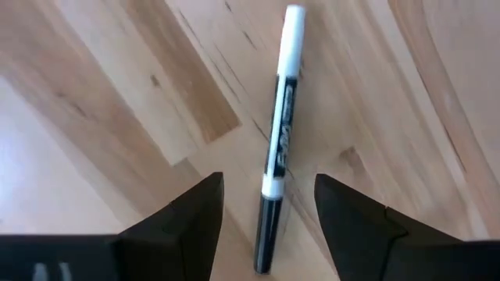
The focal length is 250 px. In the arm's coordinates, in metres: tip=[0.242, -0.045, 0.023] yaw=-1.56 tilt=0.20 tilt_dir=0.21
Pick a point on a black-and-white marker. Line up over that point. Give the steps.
Black-and-white marker: at (279, 140)
Spot straight below the gripper: (273, 176)
Error right in the picture ≈ 0.002 m
Error up in the picture ≈ 0.018 m
Picture right, in the arm's axes = (cos(yaw), sin(yaw)) = (cos(-1.56), sin(-1.56)) = (0.011, -1.000)
Picture up, in the arm's axes = (-sin(yaw), cos(yaw)) = (1.000, 0.011)
Move = error right * picture right + error up * picture up = 0.002 * (0.011, -1.000) + 0.018 * (1.000, 0.011) = (0.018, -0.002) m
Goal = tip + move = (0.242, -0.045) + (0.018, -0.002) = (0.260, -0.047) m
Length of the move = sqrt(0.018^2 + (-0.002)^2) = 0.018 m
Lined up before moving (within 0.02 m)? 0.018 < 0.02, so yes
